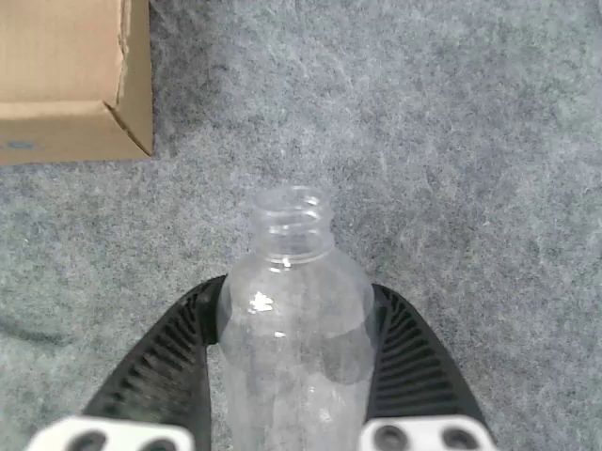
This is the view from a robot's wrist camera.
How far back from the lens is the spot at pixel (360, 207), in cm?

19.8 centimeters

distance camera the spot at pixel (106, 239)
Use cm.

18.2 centimeters

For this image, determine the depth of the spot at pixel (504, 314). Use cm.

19.9 centimeters

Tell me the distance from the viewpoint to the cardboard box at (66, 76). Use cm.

18.8 centimeters

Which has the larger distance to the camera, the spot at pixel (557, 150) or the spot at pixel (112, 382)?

the spot at pixel (557, 150)

